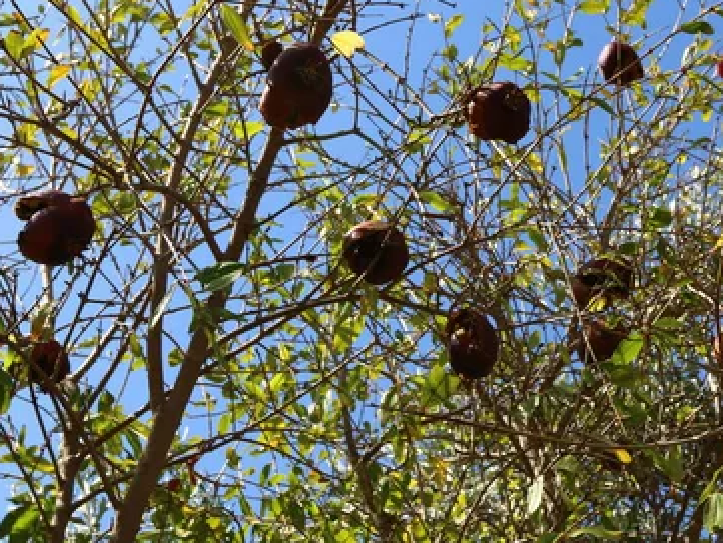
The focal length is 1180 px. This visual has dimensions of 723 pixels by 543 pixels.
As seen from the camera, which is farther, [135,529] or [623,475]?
[623,475]

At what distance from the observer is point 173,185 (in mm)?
2867

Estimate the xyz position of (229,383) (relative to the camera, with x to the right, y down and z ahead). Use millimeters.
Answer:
(-313, 266, 2841)

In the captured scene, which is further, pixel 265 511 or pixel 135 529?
pixel 265 511

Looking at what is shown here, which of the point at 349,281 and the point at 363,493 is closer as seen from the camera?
the point at 349,281

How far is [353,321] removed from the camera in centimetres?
309

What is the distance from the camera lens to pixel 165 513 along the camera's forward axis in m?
3.09

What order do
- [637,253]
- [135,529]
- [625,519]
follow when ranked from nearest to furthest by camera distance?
[135,529] → [637,253] → [625,519]

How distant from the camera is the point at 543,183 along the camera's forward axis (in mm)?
3056

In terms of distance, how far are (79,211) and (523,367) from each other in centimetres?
116

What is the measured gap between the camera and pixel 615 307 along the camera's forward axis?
292cm

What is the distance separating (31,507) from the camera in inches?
96.4

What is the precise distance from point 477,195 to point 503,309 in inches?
12.8

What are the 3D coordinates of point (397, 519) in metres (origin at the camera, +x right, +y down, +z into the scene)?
(0.10, 0.67, 3.19)

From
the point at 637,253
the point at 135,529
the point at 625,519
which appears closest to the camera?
the point at 135,529

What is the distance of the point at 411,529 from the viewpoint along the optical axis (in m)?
3.31

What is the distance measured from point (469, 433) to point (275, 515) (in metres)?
0.63

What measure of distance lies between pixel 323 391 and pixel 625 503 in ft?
5.02

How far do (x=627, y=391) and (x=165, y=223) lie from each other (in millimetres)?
1149

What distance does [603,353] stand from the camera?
2739 millimetres

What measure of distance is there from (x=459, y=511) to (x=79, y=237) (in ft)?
6.41

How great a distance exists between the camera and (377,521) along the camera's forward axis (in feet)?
10.1

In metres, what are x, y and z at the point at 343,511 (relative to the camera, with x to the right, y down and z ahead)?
(-0.05, 0.67, 3.31)
